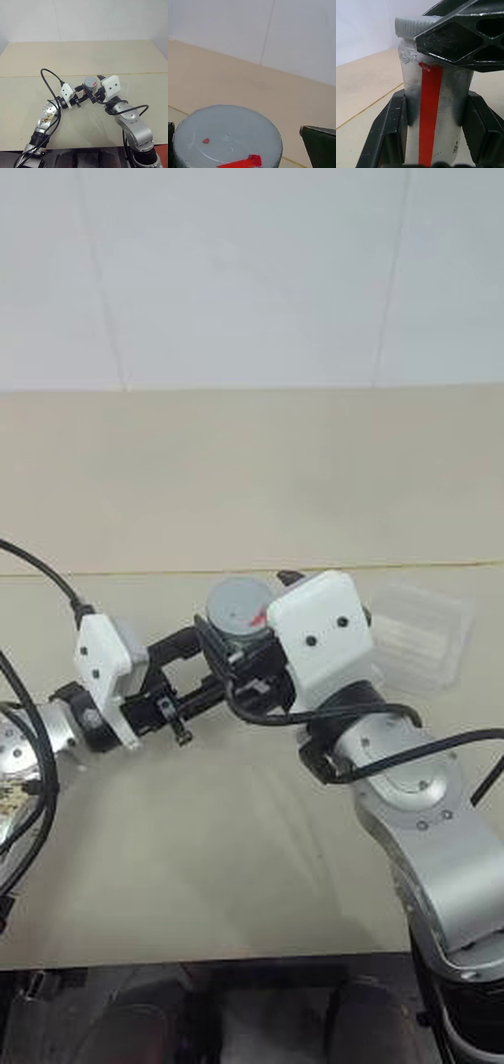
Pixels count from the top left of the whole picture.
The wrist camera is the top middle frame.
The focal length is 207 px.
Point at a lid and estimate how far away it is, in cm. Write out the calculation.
Pixel: (227, 146)
Edge pixels: (174, 150), (281, 150)
Size in pixels = 281 - 174 = 107 px
Actual size ≈ 4.1 cm
Depth = focal length * actual size / size in pixels = 207 * 4.1 / 107 = 7.9 cm
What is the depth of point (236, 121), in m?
0.092
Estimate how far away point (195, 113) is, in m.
0.095
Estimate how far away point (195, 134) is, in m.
0.084
